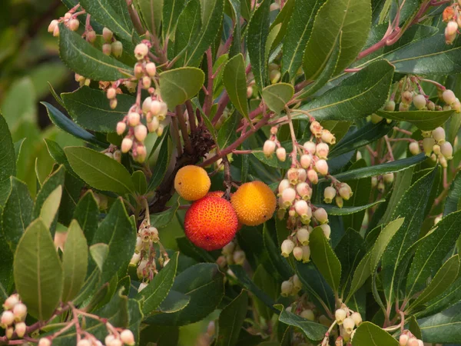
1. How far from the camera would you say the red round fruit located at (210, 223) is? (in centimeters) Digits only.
42.8
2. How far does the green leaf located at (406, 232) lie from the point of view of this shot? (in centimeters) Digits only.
44.2
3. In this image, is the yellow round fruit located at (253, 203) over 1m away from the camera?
no
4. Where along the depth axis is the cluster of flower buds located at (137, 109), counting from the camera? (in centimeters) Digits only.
39.0
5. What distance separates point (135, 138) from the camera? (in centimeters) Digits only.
39.7
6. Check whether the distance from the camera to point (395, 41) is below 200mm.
no
